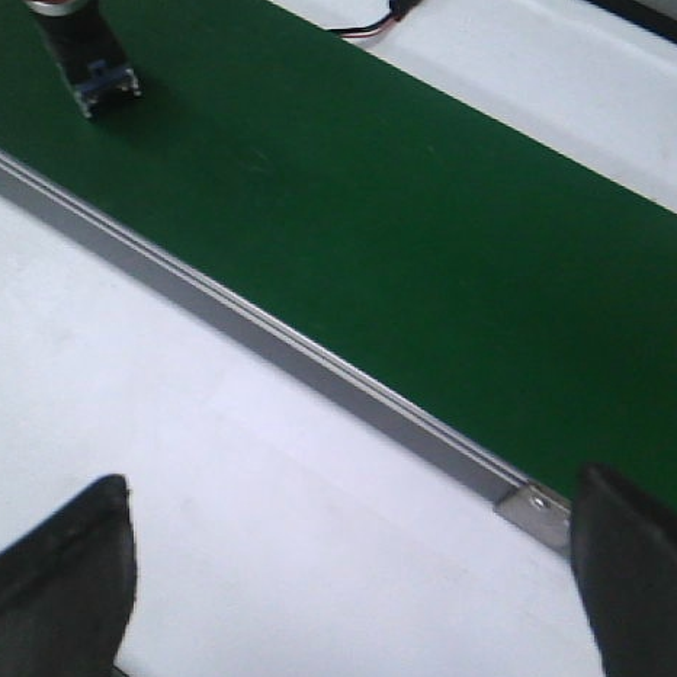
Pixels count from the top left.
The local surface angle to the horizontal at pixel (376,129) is 1 deg.
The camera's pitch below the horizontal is 69 deg.
